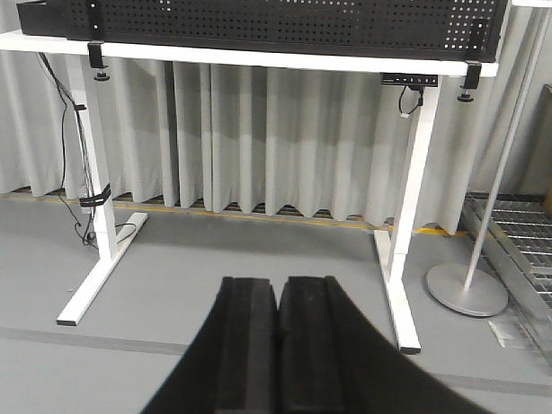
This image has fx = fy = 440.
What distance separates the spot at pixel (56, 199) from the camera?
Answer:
82.3 in
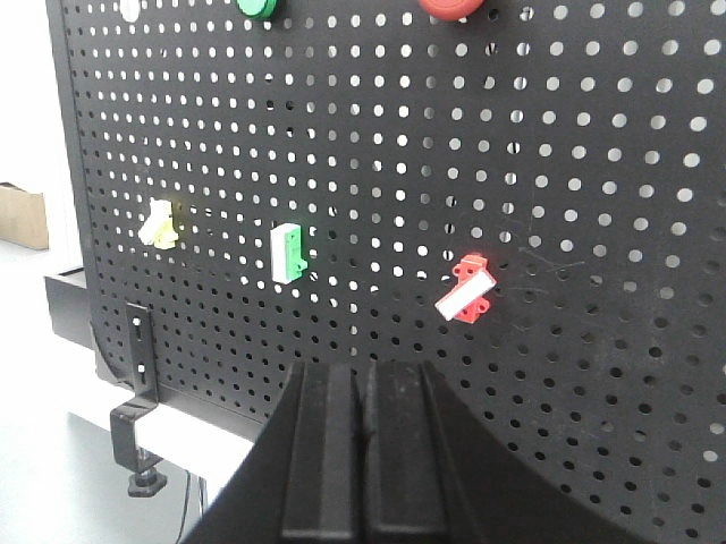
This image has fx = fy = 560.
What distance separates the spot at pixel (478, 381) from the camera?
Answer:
13.1 in
